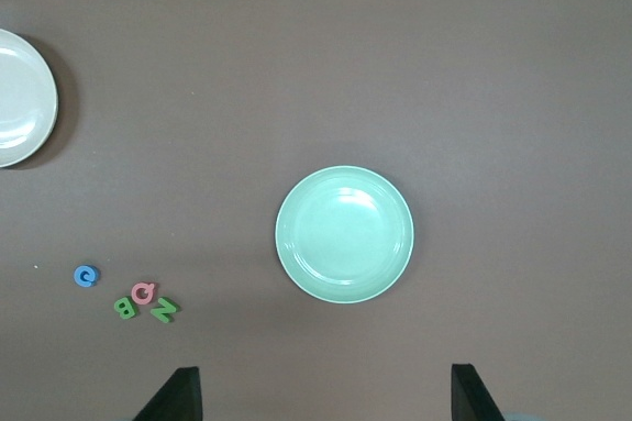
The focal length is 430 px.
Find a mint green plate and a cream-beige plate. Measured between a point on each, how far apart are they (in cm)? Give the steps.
Mint green plate: at (343, 233), depth ≈ 63.2 cm
Cream-beige plate: at (19, 95), depth ≈ 61.4 cm
Difference across the image ≈ 51.4 cm
Depth difference = 63.2 - 61.4 = 1.8 cm
Straight-line distance = sqrt(difference across the image^2 + depth difference^2) = sqrt(51.4^2 + 1.8^2) = 51.4 cm
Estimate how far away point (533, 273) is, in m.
0.639
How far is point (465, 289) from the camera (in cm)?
64.0
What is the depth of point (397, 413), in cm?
64.9
